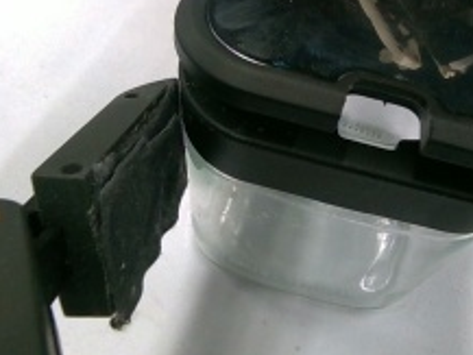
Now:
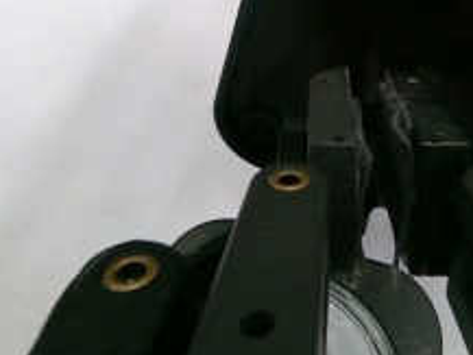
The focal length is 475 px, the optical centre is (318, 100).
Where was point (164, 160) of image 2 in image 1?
hidden
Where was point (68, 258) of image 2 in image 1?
hidden
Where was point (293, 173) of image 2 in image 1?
on the gripper
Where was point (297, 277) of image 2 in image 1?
on the gripper
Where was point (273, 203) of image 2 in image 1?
on the gripper
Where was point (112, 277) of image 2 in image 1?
on the gripper
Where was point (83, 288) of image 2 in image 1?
on the gripper
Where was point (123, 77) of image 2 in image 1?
out of view
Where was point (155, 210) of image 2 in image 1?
hidden
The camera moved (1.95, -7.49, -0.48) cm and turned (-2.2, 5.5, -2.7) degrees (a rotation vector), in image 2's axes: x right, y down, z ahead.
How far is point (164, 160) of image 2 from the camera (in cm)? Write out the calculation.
Same point in image 1: hidden, so can't triangulate
Depth by eye ≈ 21.2 cm
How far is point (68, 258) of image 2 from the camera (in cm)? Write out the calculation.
Same point in image 1: hidden, so can't triangulate
Depth by eye ≈ 17.9 cm
